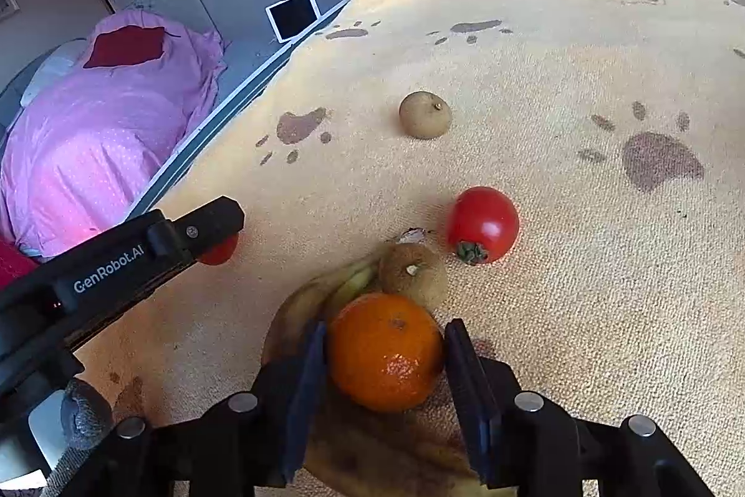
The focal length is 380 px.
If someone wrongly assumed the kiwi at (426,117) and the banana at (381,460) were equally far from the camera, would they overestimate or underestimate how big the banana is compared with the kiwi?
overestimate
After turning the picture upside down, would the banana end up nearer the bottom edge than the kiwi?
no
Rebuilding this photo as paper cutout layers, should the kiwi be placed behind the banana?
yes
